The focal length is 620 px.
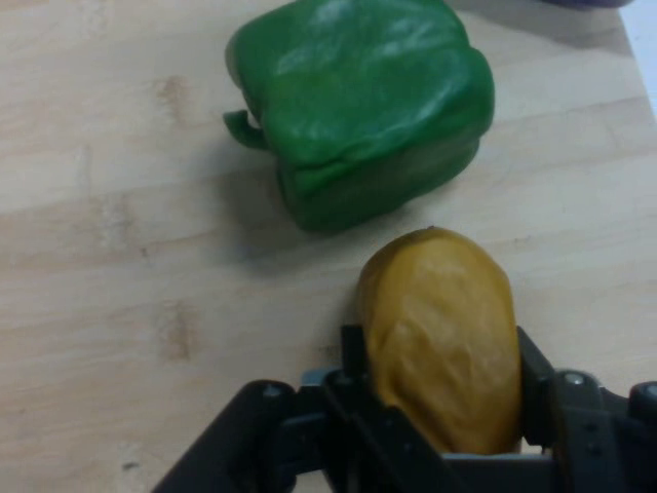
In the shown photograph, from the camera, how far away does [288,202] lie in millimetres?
212

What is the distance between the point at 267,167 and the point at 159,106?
55 millimetres

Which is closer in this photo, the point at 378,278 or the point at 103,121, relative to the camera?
the point at 378,278

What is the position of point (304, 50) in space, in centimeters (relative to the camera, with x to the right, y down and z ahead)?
(-0.8, -6.1, 19.6)

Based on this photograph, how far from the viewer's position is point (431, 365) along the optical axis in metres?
0.154

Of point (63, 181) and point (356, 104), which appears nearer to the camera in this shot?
point (356, 104)

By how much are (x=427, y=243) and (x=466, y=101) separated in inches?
2.19

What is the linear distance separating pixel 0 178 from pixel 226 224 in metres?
0.098

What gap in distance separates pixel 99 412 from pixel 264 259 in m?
0.084

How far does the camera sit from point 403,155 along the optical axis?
19.9 cm

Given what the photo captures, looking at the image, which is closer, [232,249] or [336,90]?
[336,90]

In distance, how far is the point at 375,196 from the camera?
21.9 cm

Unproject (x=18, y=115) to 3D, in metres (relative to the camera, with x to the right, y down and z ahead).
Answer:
(-0.132, -0.056, 0.268)

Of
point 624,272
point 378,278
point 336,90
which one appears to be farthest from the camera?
point 624,272

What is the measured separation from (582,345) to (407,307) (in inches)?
4.11

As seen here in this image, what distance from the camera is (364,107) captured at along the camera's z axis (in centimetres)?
19.4

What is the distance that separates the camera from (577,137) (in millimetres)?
252

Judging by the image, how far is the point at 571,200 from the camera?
246 mm

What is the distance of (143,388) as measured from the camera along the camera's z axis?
23.7 cm

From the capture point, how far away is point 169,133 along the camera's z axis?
0.861 ft

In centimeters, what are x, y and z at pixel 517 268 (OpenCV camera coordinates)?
(7.3, 0.9, 24.1)

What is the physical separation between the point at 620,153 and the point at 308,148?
0.135 m

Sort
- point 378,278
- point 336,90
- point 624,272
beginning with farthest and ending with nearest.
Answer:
1. point 624,272
2. point 336,90
3. point 378,278
